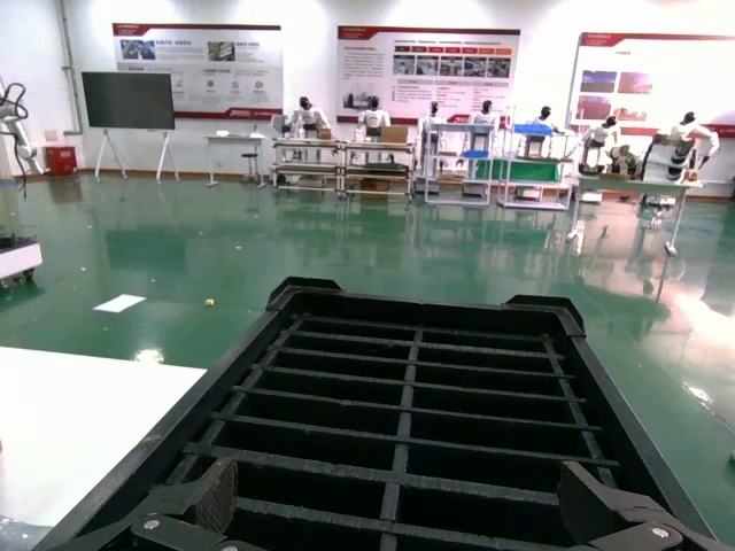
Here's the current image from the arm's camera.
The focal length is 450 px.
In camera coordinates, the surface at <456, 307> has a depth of 0.52 m.
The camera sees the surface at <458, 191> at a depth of 6.23 m.
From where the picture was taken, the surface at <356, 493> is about 0.30 m away.
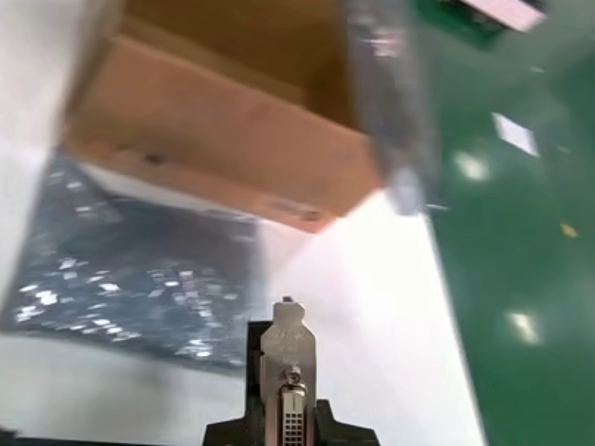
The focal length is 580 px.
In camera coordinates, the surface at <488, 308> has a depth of 2.09 m.
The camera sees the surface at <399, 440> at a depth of 0.60 m.
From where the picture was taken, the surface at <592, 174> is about 3.24 m away.
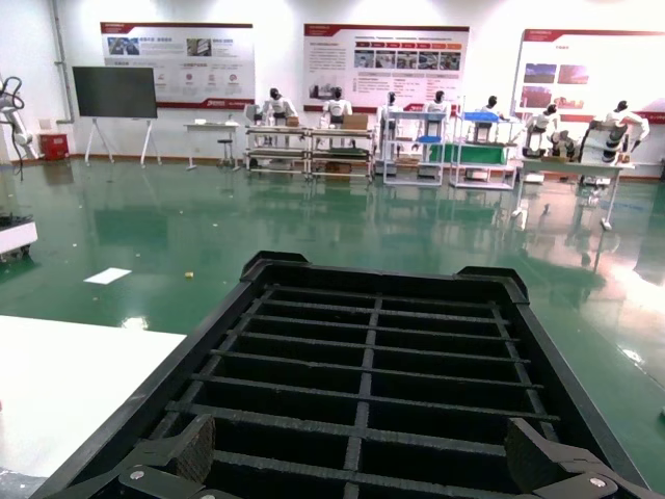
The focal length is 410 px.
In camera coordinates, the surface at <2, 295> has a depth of 2.39 m.
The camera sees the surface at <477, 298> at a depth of 0.51 m.
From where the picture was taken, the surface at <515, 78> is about 5.93 m away.
